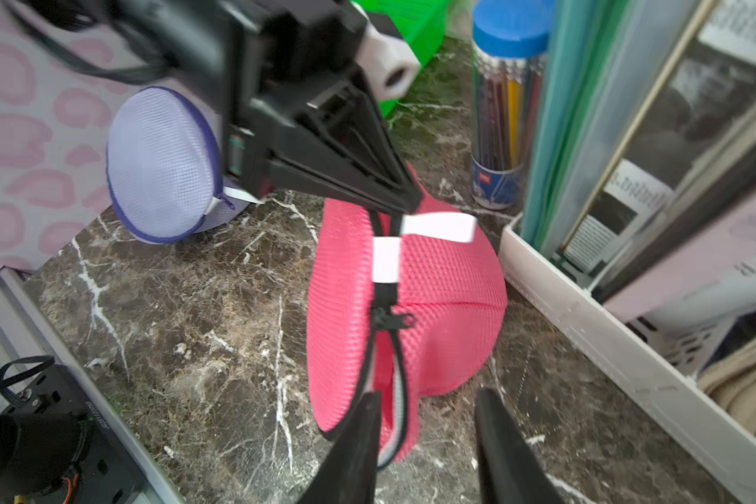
(1) How far must I translate sideways so my jaws align with the pencil jar at (514, 12) in metres? Count right as positive.
Solution: 0.064
(2) Gripper aimed at the pink laundry bag at (407, 291), within 0.03 meters? (Y/N)
Solution: Y.
(3) To point my fingers straight at the pencil jar at (514, 12), up or down in my image?
Solution: up
(4) Distance the end effector must still advance to draw even with the pencil jar at (514, 12) in metres?
Solution: 0.204
